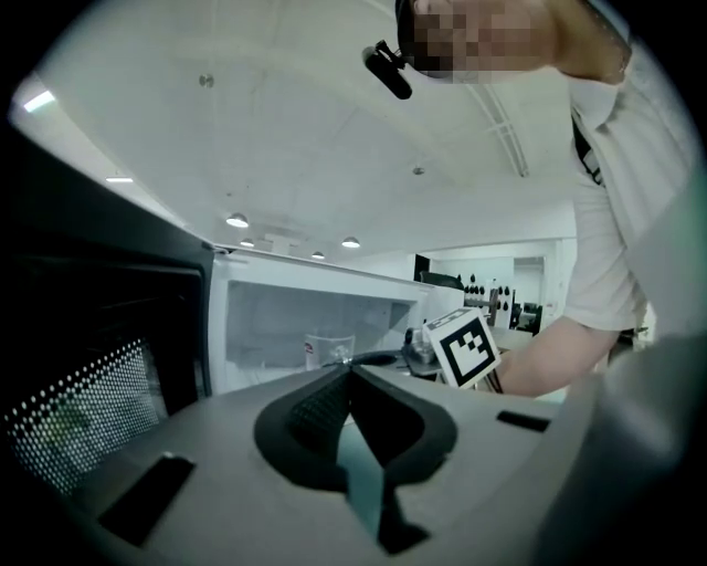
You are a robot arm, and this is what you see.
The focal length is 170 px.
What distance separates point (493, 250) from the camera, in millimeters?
3880 millimeters
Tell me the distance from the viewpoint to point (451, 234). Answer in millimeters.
3374 millimeters
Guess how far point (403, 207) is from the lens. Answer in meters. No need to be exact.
4.34 meters
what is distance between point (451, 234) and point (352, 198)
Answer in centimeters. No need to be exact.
268 centimeters
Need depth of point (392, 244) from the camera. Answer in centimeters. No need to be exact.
474 centimeters
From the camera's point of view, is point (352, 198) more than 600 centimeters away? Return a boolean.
false
